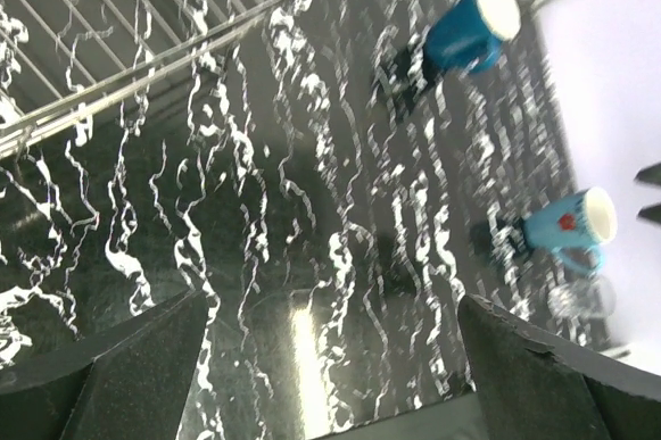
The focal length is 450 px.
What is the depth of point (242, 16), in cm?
48.0
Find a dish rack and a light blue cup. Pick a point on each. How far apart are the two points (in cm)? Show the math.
Dish rack: at (107, 31), depth ≈ 39.3 cm
Light blue cup: at (580, 221), depth ≈ 61.7 cm
Offset in the image plane ≈ 56.9 cm
Depth offset = 61.7 - 39.3 = 22.4 cm
Total distance = √(offset in the image plane² + depth offset²) = √(56.9² + 22.4²) = 61.2 cm
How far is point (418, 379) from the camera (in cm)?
51.3
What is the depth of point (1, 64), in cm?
34.1
